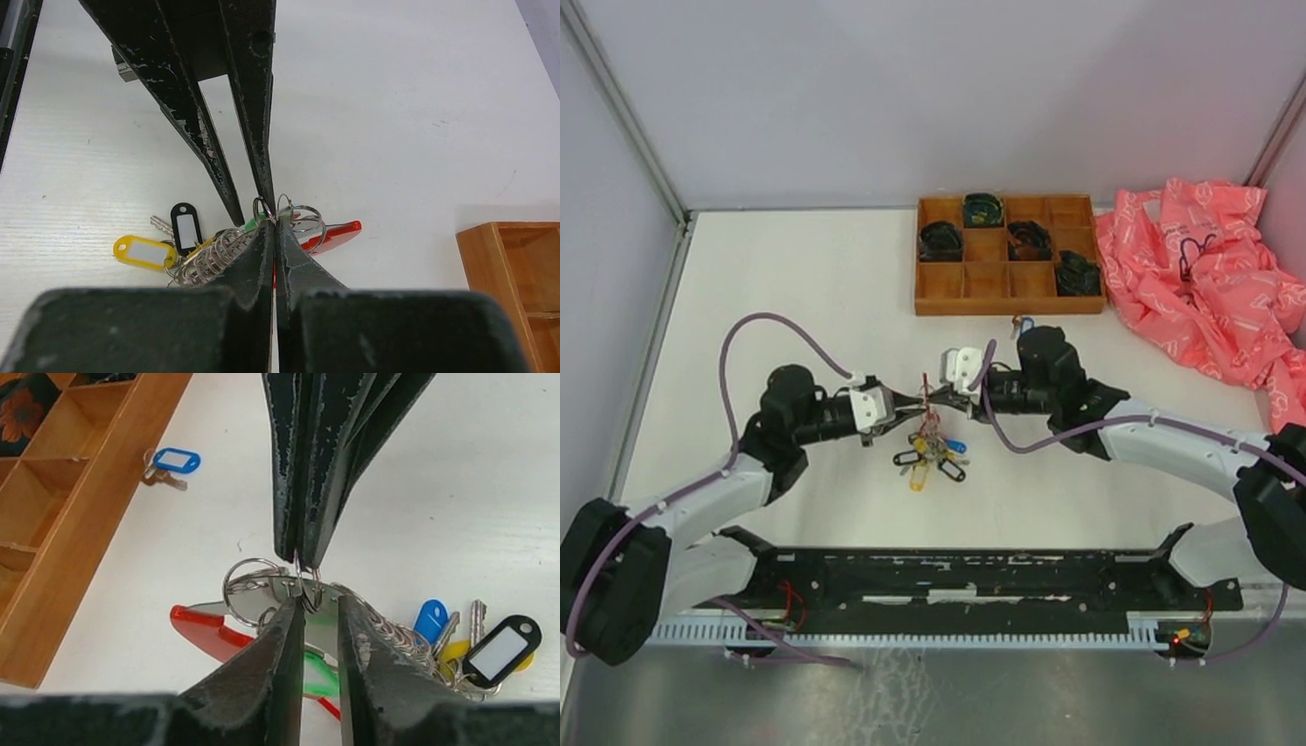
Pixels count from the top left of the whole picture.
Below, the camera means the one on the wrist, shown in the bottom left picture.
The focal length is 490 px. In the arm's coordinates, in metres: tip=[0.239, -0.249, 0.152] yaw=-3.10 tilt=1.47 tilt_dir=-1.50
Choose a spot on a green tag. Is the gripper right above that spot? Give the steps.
Green tag: pixel (319, 675)
Where the gripper would land: (319, 605)
Offset right in the image: about -0.014 m
Offset up in the image: about -0.007 m
Image right, in the arm's axes = (cos(yaw), sin(yaw)) = (cos(-3.10), sin(-3.10)) = (-0.999, -0.042)
Image up, in the arm's axes = (-sin(yaw), cos(yaw)) = (0.042, -0.999)
Move = offset right * image right + offset up * image up = -0.014 * (-0.999, -0.042) + (-0.007) * (0.042, -0.999) = (0.014, 0.008) m
New position = tip + move = (0.239, -0.249) + (0.014, 0.008) = (0.253, -0.241) m
Length of the move = sqrt(0.014^2 + 0.008^2) = 0.016 m
Lined up (within 0.02 m)? 0.016 < 0.02, so yes
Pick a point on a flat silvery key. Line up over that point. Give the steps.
Flat silvery key: pixel (284, 586)
Where the gripper would land: (319, 605)
Offset right in the image: about -0.008 m
Offset up in the image: about 0.004 m
Image right, in the arm's axes = (cos(yaw), sin(yaw)) = (cos(-3.10), sin(-3.10)) = (-0.999, -0.042)
Image up, in the arm's axes = (-sin(yaw), cos(yaw)) = (0.042, -0.999)
Move = offset right * image right + offset up * image up = -0.008 * (-0.999, -0.042) + 0.004 * (0.042, -0.999) = (0.008, -0.004) m
New position = tip + move = (0.239, -0.249) + (0.008, -0.004) = (0.247, -0.253) m
Length of the move = sqrt(0.008^2 + (-0.004)^2) = 0.009 m
Lined up to begin with (within 0.02 m)? 0.009 < 0.02, so yes
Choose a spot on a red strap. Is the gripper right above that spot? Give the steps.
Red strap: pixel (205, 628)
Where the gripper would land: (319, 605)
Offset right in the image: about -0.052 m
Offset up in the image: about 0.008 m (measured parallel to the ground, though from here the point appears below the landing spot)
Image right, in the arm's axes = (cos(yaw), sin(yaw)) = (cos(-3.10), sin(-3.10)) = (-0.999, -0.042)
Image up, in the arm's axes = (-sin(yaw), cos(yaw)) = (0.042, -0.999)
Move = offset right * image right + offset up * image up = -0.052 * (-0.999, -0.042) + 0.008 * (0.042, -0.999) = (0.052, -0.006) m
New position = tip + move = (0.239, -0.249) + (0.052, -0.006) = (0.291, -0.255) m
Length of the move = sqrt(0.052^2 + (-0.006)^2) = 0.052 m
Lined up (within 0.02 m)? 0.052 >= 0.02, so no
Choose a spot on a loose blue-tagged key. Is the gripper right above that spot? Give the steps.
Loose blue-tagged key: pixel (173, 462)
Where the gripper would land: (319, 605)
Offset right in the image: about -0.179 m
Offset up in the image: about 0.225 m
Image right, in the arm's axes = (cos(yaw), sin(yaw)) = (cos(-3.10), sin(-3.10)) = (-0.999, -0.042)
Image up, in the arm's axes = (-sin(yaw), cos(yaw)) = (0.042, -0.999)
Move = offset right * image right + offset up * image up = -0.179 * (-0.999, -0.042) + 0.225 * (0.042, -0.999) = (0.188, -0.217) m
New position = tip + move = (0.239, -0.249) + (0.188, -0.217) = (0.427, -0.466) m
Length of the move = sqrt(0.188^2 + (-0.217)^2) = 0.287 m
Lined up (within 0.02 m)? 0.287 >= 0.02, so no
